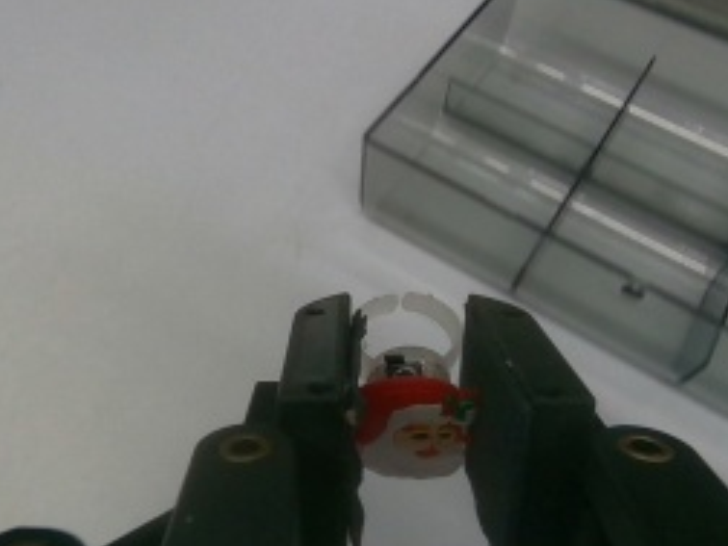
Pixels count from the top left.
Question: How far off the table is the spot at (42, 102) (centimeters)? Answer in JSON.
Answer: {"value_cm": 0.0}

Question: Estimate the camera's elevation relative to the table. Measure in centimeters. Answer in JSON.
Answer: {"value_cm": 19.0}

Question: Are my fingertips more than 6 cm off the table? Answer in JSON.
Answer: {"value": true}

